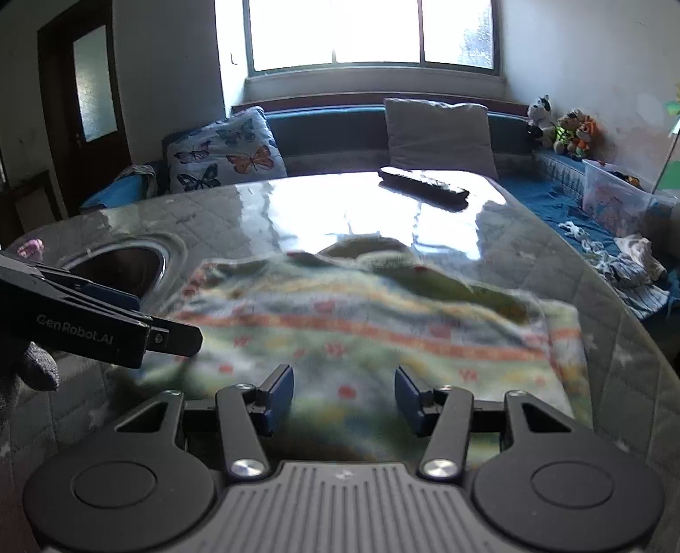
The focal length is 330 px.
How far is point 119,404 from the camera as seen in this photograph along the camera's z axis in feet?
0.606

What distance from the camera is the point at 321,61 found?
2254 millimetres

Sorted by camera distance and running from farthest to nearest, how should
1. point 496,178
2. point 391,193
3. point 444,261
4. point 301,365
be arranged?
point 496,178 > point 391,193 > point 444,261 > point 301,365

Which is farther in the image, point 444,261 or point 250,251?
point 250,251

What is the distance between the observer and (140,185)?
5.034ft

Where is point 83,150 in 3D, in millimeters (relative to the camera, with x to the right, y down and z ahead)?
(-2158, -1097, 2005)

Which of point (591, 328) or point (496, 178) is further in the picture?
point (496, 178)

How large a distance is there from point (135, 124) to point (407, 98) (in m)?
1.903

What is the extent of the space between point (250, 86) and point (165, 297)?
2512 mm

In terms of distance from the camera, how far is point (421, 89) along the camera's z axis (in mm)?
2233

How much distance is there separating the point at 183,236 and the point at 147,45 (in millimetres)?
2102

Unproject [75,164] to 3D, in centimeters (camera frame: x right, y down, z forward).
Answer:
(-223.6, -98.2, 199.9)

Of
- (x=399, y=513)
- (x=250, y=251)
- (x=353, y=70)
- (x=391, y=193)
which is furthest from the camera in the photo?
(x=353, y=70)

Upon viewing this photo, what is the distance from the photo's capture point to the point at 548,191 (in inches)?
55.69

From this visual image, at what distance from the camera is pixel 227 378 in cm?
17.2

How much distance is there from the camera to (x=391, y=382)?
17.0 centimetres

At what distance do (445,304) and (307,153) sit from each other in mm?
1753

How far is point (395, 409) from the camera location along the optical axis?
15.7 centimetres

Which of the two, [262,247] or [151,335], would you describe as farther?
[262,247]

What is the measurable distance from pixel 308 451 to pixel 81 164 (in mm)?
3098

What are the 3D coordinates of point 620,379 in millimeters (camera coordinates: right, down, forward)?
(205, 72, 167)

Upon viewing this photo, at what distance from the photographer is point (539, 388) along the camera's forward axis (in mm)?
150

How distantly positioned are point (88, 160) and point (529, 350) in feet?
10.106
